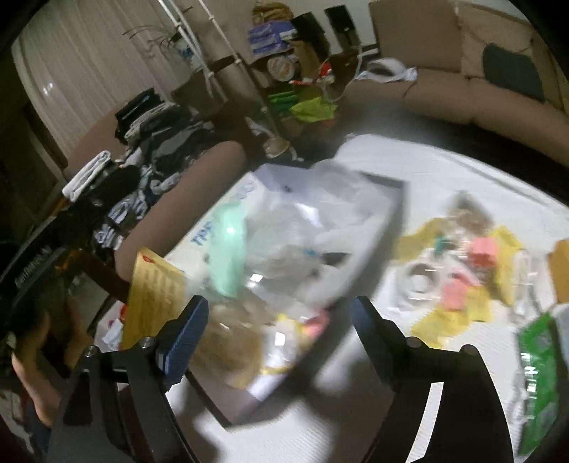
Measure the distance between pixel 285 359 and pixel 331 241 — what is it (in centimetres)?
16.3

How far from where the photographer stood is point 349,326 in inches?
9.66

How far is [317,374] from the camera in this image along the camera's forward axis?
0.24m

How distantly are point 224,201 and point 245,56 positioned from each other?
171.4cm

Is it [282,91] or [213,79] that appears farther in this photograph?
[282,91]

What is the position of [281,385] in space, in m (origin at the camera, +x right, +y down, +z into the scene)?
(0.002, 0.135, 0.166)

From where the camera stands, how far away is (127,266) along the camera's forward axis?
670mm

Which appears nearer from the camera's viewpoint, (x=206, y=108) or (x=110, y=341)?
(x=110, y=341)

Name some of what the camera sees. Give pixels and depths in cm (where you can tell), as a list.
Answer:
- yellow-brown envelope (153, 296): 19.5 cm
- dark-rimmed box (398, 185): 23.8 cm
- tape roll (420, 278): 25.2 cm
- green packet (537, 363)
- mint green lid (228, 246): 25.2 cm
- white table (445, 160): 35.0 cm

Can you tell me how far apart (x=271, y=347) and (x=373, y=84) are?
1.09 metres

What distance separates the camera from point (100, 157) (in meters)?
0.60

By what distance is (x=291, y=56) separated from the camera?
1.19 meters

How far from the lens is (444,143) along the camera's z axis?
67.6 cm

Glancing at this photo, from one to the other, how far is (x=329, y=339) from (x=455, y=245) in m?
0.23

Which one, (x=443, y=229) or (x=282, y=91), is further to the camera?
(x=282, y=91)

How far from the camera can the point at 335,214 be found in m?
0.28

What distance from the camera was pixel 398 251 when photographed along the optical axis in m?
0.27

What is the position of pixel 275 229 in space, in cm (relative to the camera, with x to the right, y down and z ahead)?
(-0.4, -0.8, 23.1)
